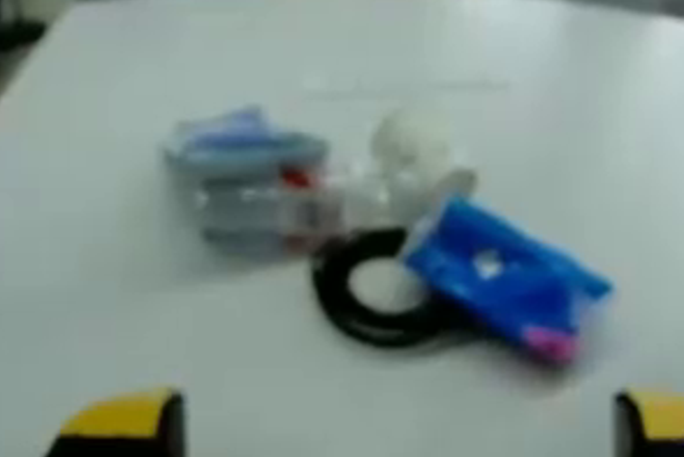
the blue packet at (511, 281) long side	0.129 meters.
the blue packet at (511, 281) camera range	0.316 meters.
